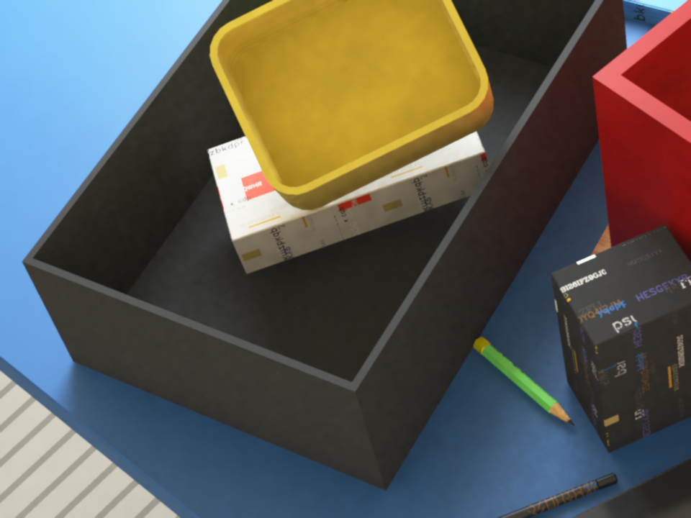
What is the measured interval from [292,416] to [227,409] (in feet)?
0.213

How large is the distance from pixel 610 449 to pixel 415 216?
0.245 meters

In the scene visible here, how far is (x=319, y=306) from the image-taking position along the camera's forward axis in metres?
1.364

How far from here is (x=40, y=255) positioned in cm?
129.0

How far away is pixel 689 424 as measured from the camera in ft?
4.121

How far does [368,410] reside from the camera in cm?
119.9

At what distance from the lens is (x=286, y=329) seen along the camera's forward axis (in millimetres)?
1356

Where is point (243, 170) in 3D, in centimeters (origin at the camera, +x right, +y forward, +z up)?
(-7.2, 135.7, 6.3)

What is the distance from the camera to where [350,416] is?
120.3 cm

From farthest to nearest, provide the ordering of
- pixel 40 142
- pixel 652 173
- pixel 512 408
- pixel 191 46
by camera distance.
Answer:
pixel 40 142 > pixel 191 46 > pixel 512 408 > pixel 652 173

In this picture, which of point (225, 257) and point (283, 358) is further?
point (225, 257)

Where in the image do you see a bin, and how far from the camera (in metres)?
(349, 89), 1.322 metres

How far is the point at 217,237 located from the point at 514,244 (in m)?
0.229

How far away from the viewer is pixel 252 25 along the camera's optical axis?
1.293 metres

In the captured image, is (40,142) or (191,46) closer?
(191,46)

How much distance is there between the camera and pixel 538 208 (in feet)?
4.430

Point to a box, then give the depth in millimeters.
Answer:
(628, 336), 1162 millimeters

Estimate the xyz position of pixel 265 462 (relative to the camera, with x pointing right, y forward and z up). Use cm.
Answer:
(-5.4, 129.6, -13.8)

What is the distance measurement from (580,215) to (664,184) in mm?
205
